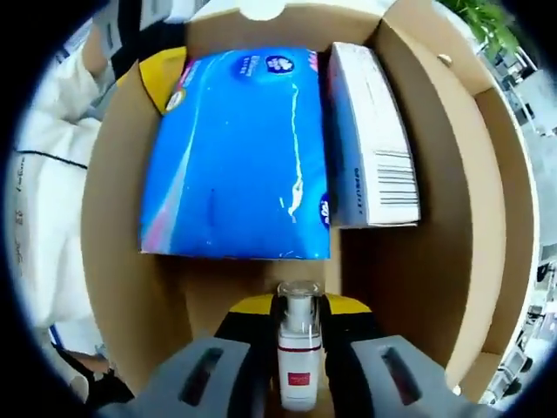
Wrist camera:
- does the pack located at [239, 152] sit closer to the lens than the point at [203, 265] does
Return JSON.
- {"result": true}
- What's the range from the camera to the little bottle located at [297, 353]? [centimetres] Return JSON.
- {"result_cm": 7.9}
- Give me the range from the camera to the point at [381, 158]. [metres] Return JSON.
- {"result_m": 0.067}
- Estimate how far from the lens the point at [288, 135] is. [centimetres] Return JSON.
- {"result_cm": 7.7}
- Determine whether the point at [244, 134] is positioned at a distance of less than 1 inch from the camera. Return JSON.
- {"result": false}
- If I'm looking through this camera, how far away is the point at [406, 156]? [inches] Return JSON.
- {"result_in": 2.7}
